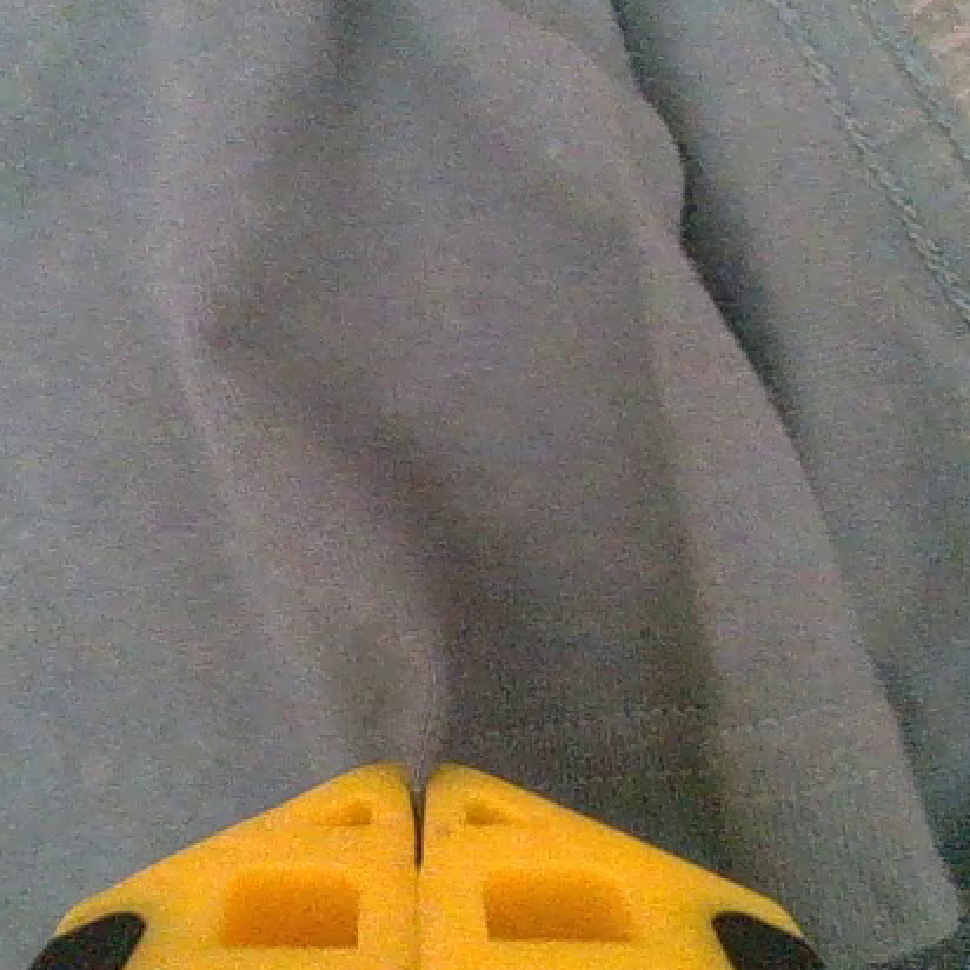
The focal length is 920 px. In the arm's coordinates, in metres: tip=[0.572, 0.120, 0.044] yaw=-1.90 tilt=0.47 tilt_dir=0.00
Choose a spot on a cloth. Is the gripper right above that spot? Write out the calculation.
Cloth: pixel (255, 354)
Going straight down, the gripper lands at: (443, 774)
Error right in the picture ≈ -0.022 m
Error up in the picture ≈ 0.049 m
Picture right, in the arm's axes = (cos(yaw), sin(yaw)) = (cos(-1.90), sin(-1.90)) = (-0.323, -0.946)
Picture up, in the arm's axes = (-sin(yaw), cos(yaw)) = (0.946, -0.323)
Move = error right × picture right + error up × picture up = -0.022 × (-0.323, -0.946) + 0.049 × (0.946, -0.323) = (0.053, 0.005) m
Goal = tip + move = (0.572, 0.120) + (0.053, 0.005) = (0.625, 0.125) m
Length of the move = √(0.053² + 0.005²) = 0.053 m
Lined up (within 0.02 m)? 0.053 ≥ 0.02, so no
